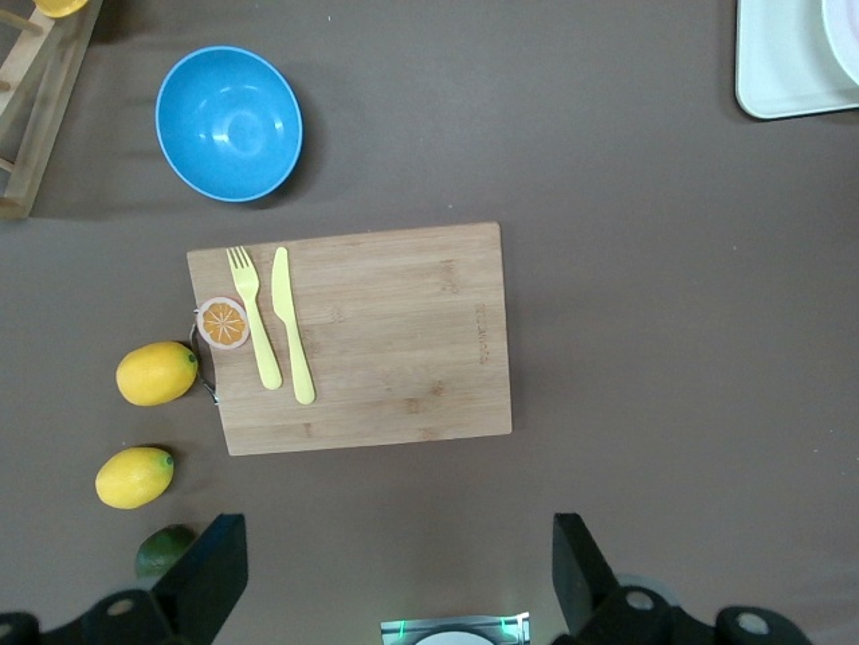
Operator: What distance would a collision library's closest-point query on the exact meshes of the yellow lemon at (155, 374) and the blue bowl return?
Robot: 16.1 cm
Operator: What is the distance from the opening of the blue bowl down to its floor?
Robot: 4.1 cm
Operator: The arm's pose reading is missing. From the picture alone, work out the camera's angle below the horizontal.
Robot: 76 degrees
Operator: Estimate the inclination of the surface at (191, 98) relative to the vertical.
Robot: 42 degrees
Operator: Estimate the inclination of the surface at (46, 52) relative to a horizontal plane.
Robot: 80 degrees
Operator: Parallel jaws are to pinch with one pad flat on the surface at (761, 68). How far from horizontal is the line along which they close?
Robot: 90 degrees
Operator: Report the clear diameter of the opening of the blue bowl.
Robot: 12.4 cm
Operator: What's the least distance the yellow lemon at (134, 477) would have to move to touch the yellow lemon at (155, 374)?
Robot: 6.7 cm
